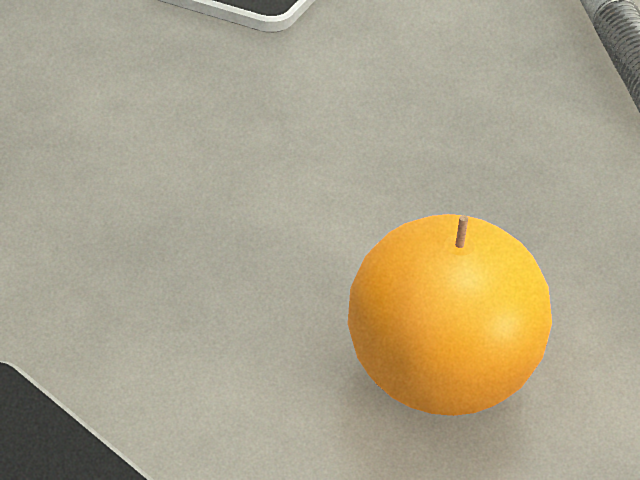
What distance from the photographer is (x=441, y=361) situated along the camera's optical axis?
0.327 meters

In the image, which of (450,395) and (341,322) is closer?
(450,395)

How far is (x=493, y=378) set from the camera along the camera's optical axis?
331 mm

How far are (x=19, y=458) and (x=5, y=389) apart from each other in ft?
0.087

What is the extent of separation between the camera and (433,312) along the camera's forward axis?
326 mm

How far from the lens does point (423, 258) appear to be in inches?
13.11

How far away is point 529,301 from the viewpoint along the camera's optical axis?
33.3cm

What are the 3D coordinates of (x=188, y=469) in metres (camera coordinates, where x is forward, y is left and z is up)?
(0.343, 0.038, -0.066)

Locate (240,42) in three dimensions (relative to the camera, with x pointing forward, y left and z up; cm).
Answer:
(51.0, 3.4, 8.5)

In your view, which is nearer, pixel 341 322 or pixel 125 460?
pixel 125 460

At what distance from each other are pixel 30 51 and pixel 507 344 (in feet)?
0.873

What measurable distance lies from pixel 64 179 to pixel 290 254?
0.092 metres

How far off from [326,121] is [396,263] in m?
0.146

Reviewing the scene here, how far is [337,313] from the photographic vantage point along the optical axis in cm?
39.1

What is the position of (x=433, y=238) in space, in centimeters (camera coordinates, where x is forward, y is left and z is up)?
(33.8, -3.2, 0.0)

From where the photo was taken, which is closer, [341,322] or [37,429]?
[37,429]

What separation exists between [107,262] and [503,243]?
0.463 ft

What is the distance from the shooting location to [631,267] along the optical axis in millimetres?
413

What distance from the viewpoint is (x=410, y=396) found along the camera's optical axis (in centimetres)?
33.9

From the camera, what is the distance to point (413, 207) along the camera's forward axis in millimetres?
433

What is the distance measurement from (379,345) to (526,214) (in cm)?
12.0
